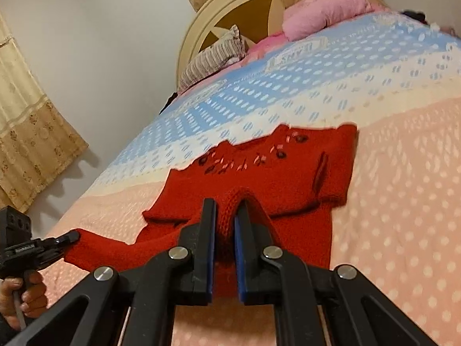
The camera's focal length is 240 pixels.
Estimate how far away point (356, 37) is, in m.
0.771
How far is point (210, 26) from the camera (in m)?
1.886
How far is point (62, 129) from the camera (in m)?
1.745
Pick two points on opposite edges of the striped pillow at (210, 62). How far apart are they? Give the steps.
Real size ≈ 67.1 cm
Edge pixels: (177, 89), (242, 38)
Size in pixels = √((242 - 177)² + (89 - 38)²) = 83 px
